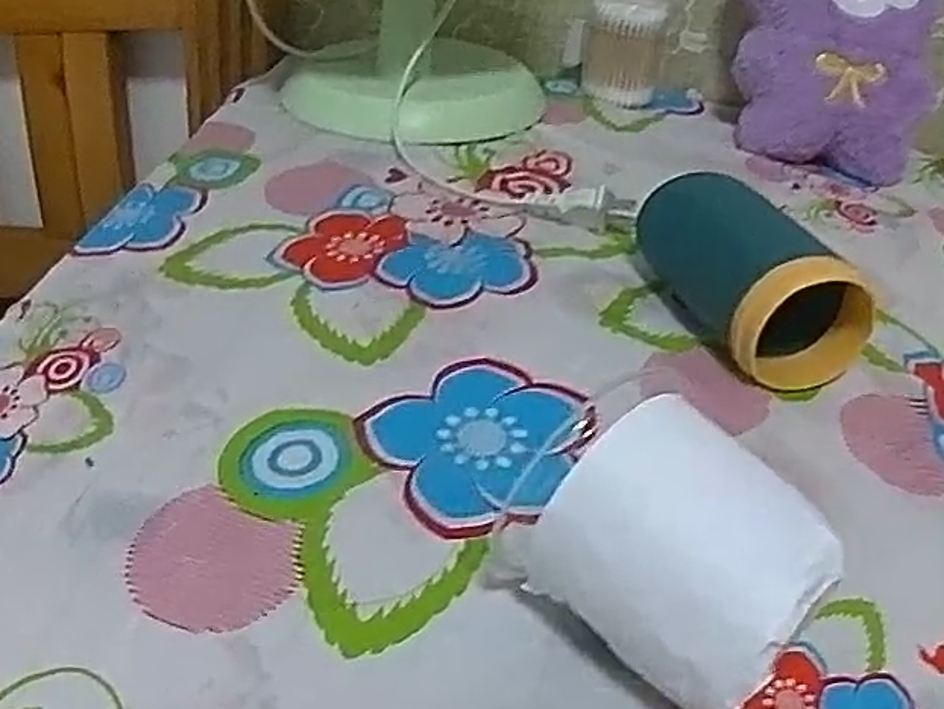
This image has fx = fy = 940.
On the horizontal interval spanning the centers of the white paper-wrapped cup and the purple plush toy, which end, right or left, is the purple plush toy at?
right
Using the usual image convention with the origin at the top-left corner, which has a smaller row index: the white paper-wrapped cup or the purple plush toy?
the purple plush toy
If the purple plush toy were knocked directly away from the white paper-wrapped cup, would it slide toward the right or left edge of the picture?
right
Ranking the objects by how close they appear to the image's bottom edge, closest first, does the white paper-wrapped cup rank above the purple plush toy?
yes
